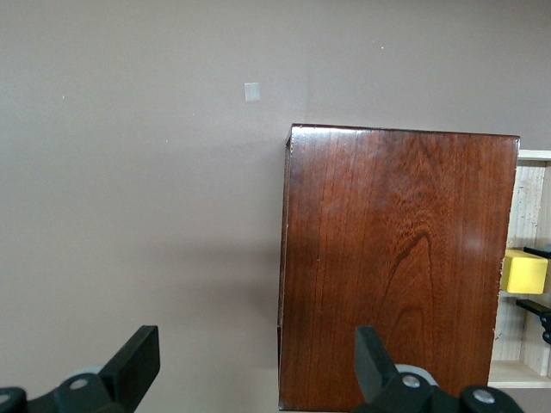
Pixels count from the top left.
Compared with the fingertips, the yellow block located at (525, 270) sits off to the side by 0.331 metres right.
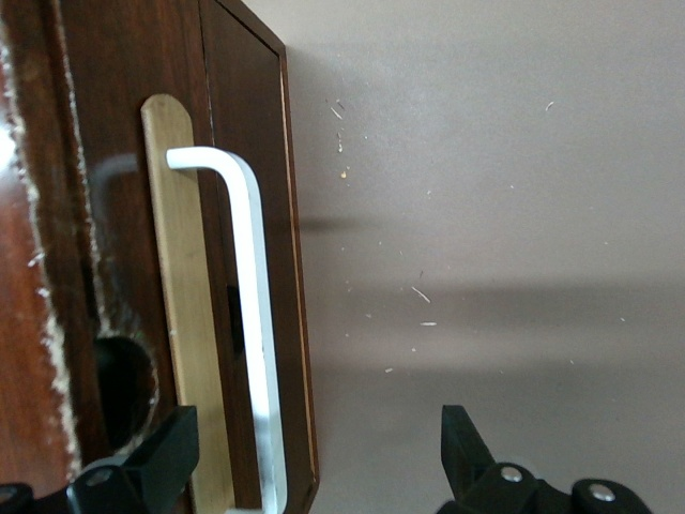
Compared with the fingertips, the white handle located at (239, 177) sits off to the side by 0.028 metres left.
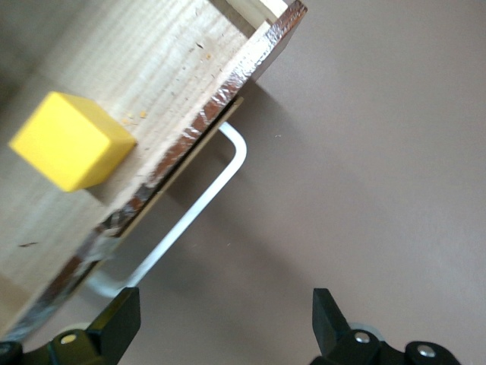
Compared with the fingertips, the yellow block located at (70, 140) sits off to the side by 0.107 metres left.
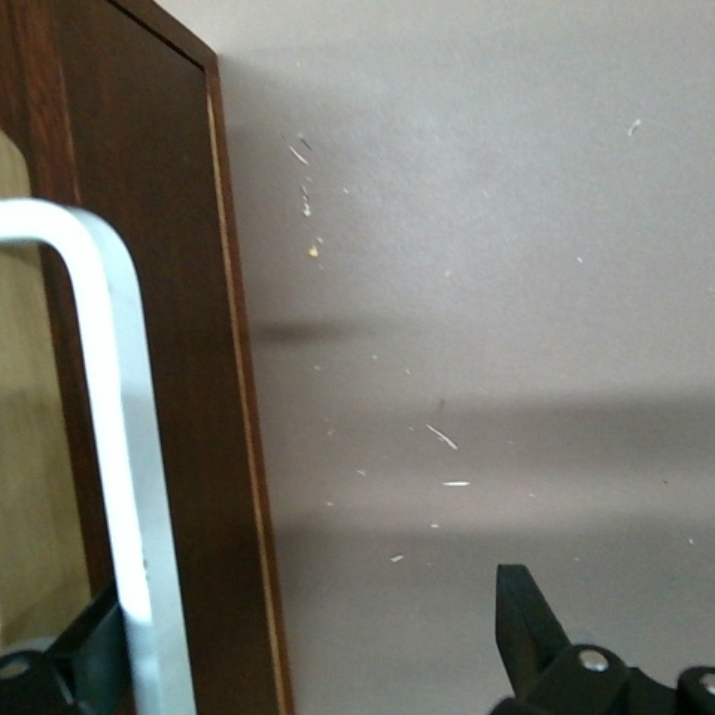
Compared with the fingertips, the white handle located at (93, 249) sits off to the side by 0.047 metres left.
